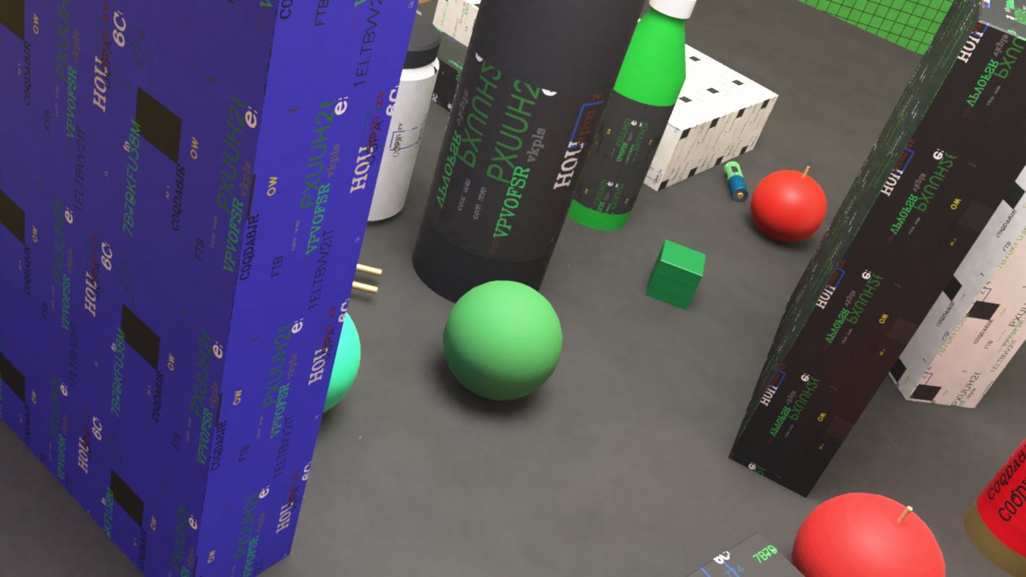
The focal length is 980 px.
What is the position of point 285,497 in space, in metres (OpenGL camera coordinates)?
(-0.093, -0.086, -0.403)

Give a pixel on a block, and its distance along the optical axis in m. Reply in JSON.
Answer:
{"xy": [676, 274], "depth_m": 0.679}

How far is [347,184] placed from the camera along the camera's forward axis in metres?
0.316

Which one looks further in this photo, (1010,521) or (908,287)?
(1010,521)

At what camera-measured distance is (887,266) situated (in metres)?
0.486

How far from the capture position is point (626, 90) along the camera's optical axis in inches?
27.07

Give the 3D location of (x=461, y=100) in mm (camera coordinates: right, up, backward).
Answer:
(-30, 109, -570)

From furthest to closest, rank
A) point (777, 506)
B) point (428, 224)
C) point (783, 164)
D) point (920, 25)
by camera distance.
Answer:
1. point (920, 25)
2. point (783, 164)
3. point (428, 224)
4. point (777, 506)

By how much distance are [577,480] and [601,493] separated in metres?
0.014

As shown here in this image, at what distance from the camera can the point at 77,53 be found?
0.316 metres

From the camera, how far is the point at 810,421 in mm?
542

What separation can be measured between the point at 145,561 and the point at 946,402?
534mm

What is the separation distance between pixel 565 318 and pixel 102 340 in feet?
1.094

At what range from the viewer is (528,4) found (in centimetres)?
51.5

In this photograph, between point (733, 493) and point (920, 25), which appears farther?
point (920, 25)

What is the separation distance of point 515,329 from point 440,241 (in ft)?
0.372

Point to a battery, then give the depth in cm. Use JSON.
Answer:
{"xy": [736, 181], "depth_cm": 85.8}

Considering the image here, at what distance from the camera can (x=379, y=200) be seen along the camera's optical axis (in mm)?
652

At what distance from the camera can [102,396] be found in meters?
0.381
